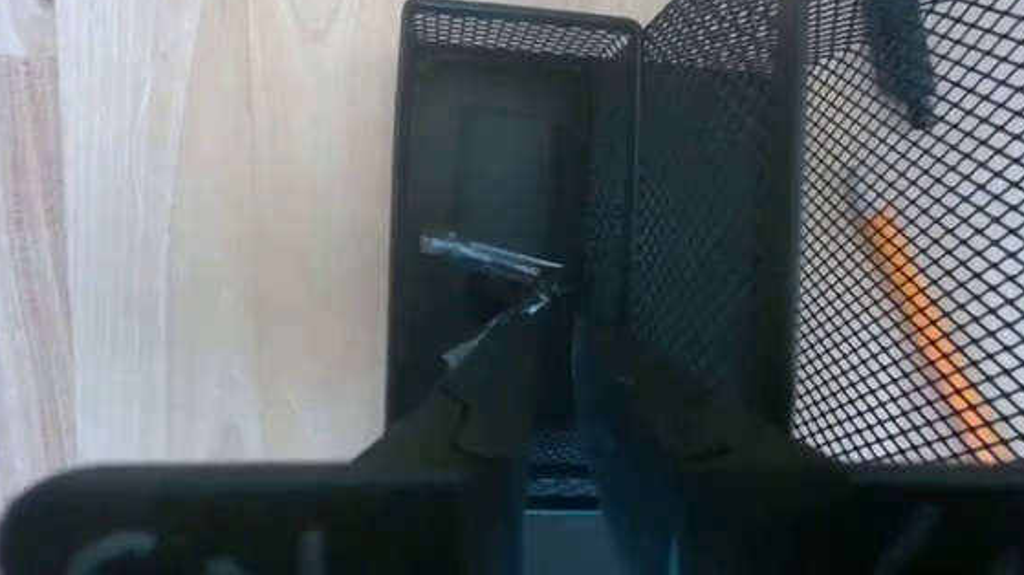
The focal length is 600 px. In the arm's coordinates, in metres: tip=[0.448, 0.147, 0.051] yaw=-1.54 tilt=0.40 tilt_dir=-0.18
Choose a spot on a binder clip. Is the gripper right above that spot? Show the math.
Binder clip: at (493, 260)
Going straight down, the gripper lands at: (524, 317)
Error right in the image ≈ -0.009 m
Error up in the image ≈ 0.015 m
Image right, in the arm's axes = (cos(yaw), sin(yaw)) = (cos(-1.54), sin(-1.54)) = (0.031, -1.000)
Image up, in the arm's axes = (-sin(yaw), cos(yaw)) = (1.000, 0.031)
Move = error right * image right + error up * image up = -0.009 * (0.031, -1.000) + 0.015 * (1.000, 0.031) = (0.015, 0.009) m
New position = tip + move = (0.448, 0.147) + (0.015, 0.009) = (0.463, 0.156) m
Distance to move = sqrt(0.015^2 + 0.009^2) = 0.017 m
Lined up (within 0.02 m)? 0.017 < 0.02, so yes
